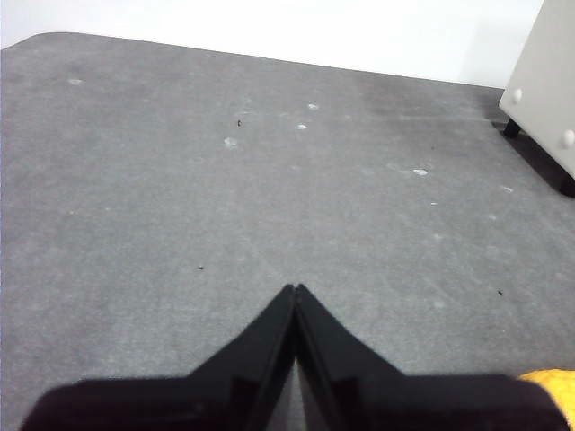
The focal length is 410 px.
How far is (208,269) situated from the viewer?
28.3 centimetres

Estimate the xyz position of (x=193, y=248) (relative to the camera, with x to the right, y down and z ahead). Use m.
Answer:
(-0.074, 0.024, 0.298)

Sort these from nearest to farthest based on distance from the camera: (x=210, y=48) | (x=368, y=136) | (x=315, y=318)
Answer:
(x=315, y=318) < (x=368, y=136) < (x=210, y=48)

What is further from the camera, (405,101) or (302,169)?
(405,101)

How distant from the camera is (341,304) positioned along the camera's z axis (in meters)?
0.273

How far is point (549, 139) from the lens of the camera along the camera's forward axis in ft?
1.496

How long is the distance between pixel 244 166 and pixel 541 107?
1.157 feet

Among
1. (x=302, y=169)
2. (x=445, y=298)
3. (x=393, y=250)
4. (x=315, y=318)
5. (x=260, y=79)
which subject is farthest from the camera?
(x=260, y=79)

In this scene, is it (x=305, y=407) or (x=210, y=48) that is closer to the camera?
(x=305, y=407)

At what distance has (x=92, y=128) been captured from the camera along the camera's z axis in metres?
0.419

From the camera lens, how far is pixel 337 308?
0.888 feet

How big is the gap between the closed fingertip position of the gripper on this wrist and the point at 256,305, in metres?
0.145

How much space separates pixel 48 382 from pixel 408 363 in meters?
0.195

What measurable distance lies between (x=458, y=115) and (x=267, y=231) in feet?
1.349

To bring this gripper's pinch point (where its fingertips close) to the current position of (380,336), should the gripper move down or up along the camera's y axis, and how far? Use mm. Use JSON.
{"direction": "down", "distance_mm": 46}

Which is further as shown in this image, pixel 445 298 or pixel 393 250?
pixel 393 250

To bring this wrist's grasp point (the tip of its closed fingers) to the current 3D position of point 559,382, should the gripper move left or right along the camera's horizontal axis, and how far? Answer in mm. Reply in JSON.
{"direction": "right", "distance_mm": 137}

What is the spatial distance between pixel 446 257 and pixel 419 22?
19.76 inches

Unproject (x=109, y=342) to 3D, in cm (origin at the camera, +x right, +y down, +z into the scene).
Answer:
(-10.3, 7.1, 22.9)

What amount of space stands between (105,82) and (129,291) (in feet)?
1.196

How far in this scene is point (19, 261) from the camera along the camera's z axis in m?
0.266

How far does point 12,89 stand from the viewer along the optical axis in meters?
0.467

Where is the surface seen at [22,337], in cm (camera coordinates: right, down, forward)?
(-14.9, 6.6, 22.4)

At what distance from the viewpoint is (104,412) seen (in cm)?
5.2

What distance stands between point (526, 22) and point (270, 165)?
1.841ft

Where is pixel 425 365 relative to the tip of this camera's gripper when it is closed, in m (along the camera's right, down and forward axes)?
(0.077, 0.060, 0.121)

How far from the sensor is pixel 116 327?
0.237 m
